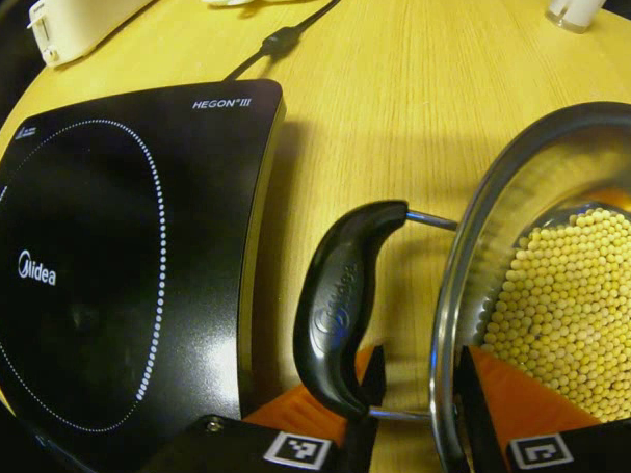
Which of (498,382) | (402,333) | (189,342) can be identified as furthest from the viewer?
(402,333)

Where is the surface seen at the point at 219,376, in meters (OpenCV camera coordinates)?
(-0.040, 0.059, 0.114)

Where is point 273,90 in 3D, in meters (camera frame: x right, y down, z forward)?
(-0.025, -0.080, 0.151)

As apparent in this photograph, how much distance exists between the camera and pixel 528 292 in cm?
13.9

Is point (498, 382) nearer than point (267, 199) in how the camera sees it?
Yes

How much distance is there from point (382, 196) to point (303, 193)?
4.5 centimetres

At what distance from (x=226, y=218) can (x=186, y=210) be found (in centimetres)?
2.1

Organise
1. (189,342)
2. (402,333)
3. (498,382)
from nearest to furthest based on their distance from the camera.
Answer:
(498,382) < (189,342) < (402,333)

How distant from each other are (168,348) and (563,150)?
19.1cm

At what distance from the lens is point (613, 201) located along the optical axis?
0.448ft

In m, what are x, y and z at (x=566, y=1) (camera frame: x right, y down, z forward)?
(0.241, -0.297, 0.195)

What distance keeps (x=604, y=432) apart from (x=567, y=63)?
33.2 centimetres

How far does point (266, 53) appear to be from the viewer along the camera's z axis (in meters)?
0.224

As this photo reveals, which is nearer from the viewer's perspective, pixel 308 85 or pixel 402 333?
pixel 402 333

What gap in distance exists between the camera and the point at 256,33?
0.249 meters

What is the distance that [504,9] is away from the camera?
245 mm

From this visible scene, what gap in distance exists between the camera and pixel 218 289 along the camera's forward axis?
125mm

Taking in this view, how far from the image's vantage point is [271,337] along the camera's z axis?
16.0 cm

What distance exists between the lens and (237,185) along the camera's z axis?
5.41 inches

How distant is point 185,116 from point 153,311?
4.16 inches

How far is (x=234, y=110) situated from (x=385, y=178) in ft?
0.307

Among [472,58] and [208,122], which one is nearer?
[208,122]

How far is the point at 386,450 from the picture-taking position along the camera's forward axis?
5.16 inches
